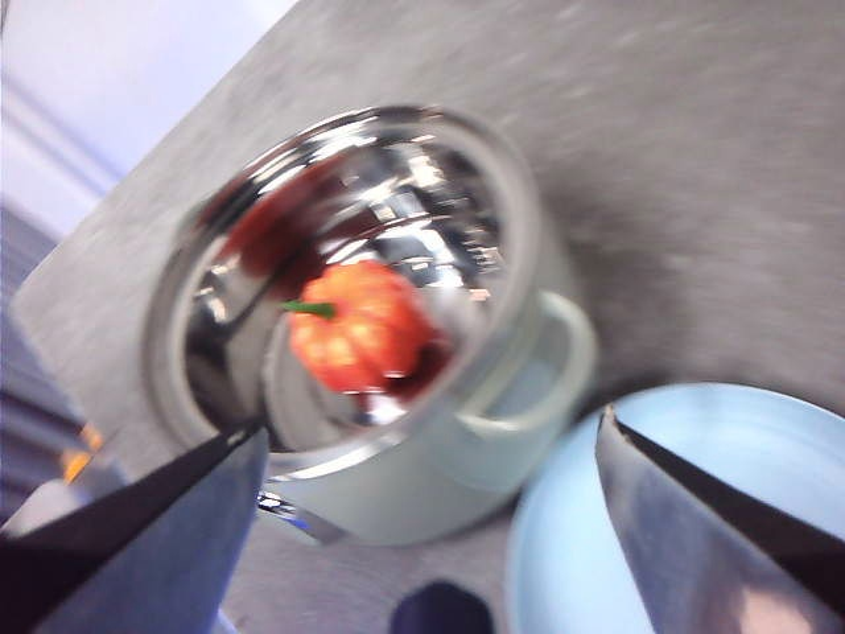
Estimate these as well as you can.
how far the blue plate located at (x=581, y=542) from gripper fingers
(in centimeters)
That's about 23.0 centimetres.
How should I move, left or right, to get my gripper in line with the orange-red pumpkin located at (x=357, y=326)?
Should be left.
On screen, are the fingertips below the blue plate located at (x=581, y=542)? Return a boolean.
False.
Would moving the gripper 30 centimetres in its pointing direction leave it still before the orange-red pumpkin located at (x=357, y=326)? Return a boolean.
false
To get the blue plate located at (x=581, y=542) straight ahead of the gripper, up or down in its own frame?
In the gripper's own frame, the vertical direction toward the blue plate located at (x=581, y=542) is down.
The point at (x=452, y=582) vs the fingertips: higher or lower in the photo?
The point at (x=452, y=582) is lower in the photo.
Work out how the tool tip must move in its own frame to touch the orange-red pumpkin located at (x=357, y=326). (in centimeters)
The gripper should go 4.2 centimetres left, 5.5 centimetres down and 19.5 centimetres forward.
